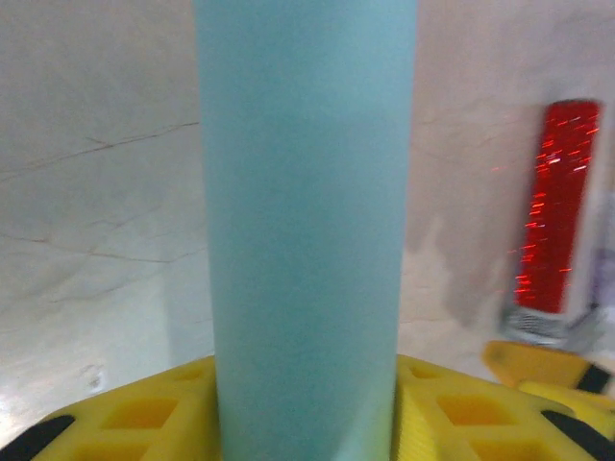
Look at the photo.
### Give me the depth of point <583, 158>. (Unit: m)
Approximately 0.315 m.

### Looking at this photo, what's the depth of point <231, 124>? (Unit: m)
Close to 0.062 m.

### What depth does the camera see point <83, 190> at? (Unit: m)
It's roughly 0.134 m from the lens.

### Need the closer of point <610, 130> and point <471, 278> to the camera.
It's point <471, 278>.

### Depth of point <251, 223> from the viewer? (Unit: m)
It's about 0.063 m away.

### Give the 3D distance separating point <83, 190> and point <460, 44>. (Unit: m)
They're about 0.244 m apart.

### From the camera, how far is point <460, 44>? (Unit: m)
0.250 m.

